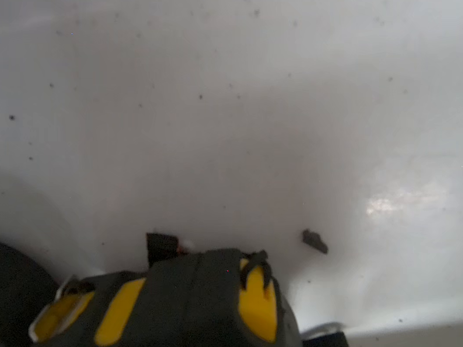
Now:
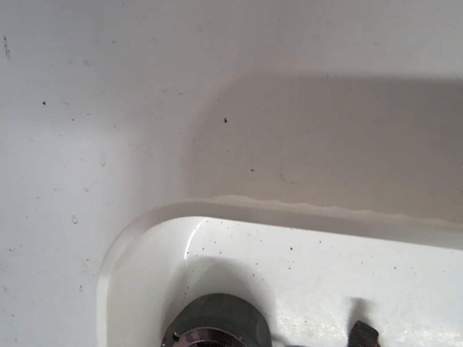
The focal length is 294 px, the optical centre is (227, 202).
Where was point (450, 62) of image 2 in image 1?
out of view
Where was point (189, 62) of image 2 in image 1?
out of view
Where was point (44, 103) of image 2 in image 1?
out of view
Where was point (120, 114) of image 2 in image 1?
out of view
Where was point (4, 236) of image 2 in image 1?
out of view
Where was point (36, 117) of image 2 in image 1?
out of view
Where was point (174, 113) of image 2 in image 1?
out of view
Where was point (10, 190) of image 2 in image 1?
out of view
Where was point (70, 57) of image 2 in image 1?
out of view
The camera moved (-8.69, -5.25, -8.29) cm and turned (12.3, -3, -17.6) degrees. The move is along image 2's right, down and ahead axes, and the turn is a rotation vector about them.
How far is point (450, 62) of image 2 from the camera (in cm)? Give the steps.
Same point in image 1: out of view, so can't triangulate
Depth by eye ~ 13.8 cm
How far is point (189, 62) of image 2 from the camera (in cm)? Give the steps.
Same point in image 1: out of view, so can't triangulate
Depth by eye ~ 16.6 cm
